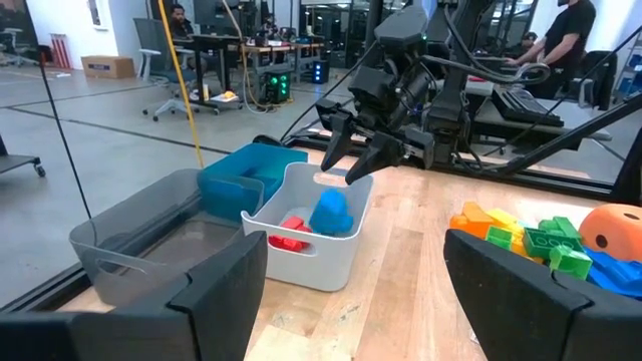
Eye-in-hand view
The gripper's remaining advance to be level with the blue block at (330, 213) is 300mm.
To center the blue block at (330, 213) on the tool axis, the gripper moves 2mm to the left and 130mm down.
